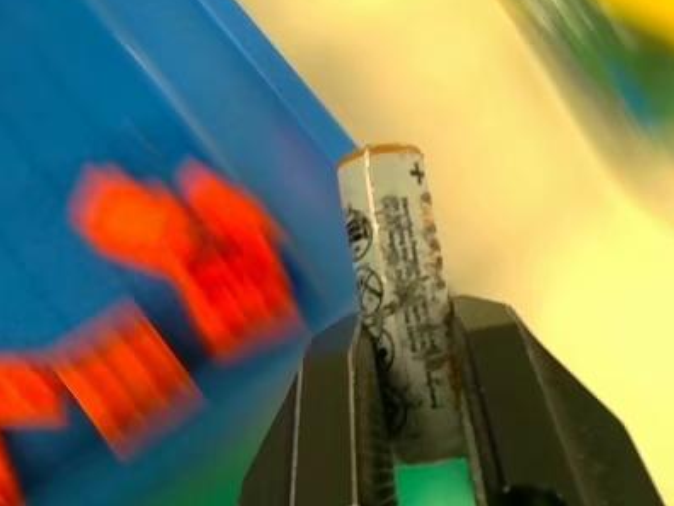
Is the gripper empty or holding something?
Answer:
Holding something
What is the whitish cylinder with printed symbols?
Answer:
A worn battery
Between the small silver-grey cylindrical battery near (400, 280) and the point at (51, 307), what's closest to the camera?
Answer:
the small silver-grey cylindrical battery near (400, 280)
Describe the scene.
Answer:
A dark gripper holds a worn, pale battery with printed text and a plus sign. Behind it, out of focus, are bright orange-red objects on a blue surface or in a blue container. The right side shows a pale yellow surface with a blurry green and yellow item in the top corner.
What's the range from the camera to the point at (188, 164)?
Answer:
229 millimetres
